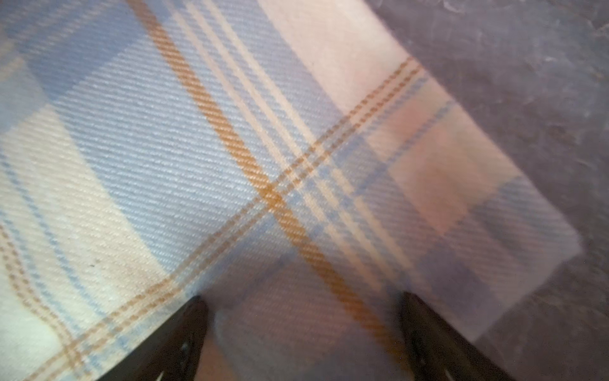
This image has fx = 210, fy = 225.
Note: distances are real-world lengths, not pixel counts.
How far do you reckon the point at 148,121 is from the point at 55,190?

approximately 47 mm

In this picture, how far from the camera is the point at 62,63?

approximately 100 mm

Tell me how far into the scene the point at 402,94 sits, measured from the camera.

approximately 109 mm

